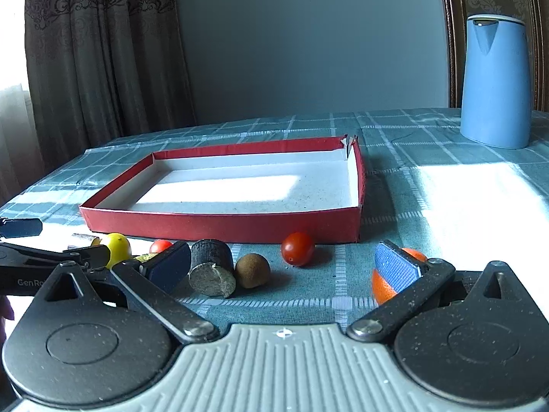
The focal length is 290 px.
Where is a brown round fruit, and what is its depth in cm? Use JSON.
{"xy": [252, 270], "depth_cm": 19.3}
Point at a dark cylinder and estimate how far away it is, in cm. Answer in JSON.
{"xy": [210, 266], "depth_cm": 18.6}
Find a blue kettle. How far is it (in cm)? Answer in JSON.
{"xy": [494, 81], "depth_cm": 36.6}
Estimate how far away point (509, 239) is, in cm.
19.2
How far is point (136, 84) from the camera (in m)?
1.058
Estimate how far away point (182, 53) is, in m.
1.325
